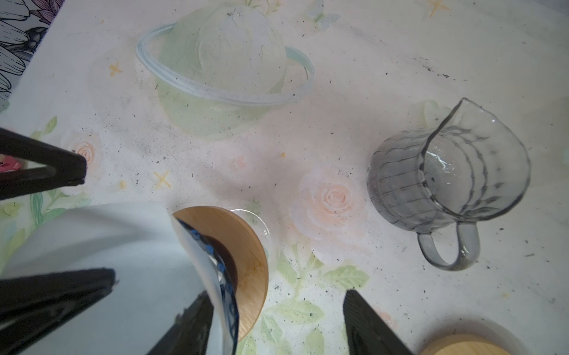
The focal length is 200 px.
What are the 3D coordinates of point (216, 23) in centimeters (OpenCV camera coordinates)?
(-9.3, -22.8, 29.5)

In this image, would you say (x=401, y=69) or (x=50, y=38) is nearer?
(x=401, y=69)

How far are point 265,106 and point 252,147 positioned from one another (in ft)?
0.188

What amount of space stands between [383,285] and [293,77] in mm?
278

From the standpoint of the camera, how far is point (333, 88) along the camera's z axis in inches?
10.51

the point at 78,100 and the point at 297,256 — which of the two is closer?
the point at 297,256

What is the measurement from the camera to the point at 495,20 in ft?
0.815

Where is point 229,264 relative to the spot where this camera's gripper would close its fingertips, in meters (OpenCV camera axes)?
(-0.035, 0.001, 0.049)

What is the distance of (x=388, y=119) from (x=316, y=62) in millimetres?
120

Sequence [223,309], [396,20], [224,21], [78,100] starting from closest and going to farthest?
[223,309]
[396,20]
[224,21]
[78,100]

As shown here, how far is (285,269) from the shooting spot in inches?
10.17

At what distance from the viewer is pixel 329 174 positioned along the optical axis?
260 mm

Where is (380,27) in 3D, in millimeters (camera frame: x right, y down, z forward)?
(135, -200, 265)

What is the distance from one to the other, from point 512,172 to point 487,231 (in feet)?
0.374

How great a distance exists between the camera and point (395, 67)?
0.259 meters

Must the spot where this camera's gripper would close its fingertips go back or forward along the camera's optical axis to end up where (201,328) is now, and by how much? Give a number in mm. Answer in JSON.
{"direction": "back", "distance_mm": 18}

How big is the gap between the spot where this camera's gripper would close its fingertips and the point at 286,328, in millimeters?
198

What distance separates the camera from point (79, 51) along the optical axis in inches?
12.68

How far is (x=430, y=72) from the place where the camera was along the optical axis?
253 millimetres

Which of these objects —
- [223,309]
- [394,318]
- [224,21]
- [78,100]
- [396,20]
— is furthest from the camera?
[78,100]

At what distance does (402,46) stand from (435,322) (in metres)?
0.322

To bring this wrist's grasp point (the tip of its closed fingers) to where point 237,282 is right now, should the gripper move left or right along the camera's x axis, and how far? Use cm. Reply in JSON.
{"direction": "left", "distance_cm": 2.9}

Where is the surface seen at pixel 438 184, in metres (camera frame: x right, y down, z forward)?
(0.194, -0.004, 0.242)

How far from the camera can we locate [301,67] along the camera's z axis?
0.274 m

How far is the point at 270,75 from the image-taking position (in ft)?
0.916

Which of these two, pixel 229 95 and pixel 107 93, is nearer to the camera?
pixel 229 95

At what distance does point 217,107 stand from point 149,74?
12.3 centimetres
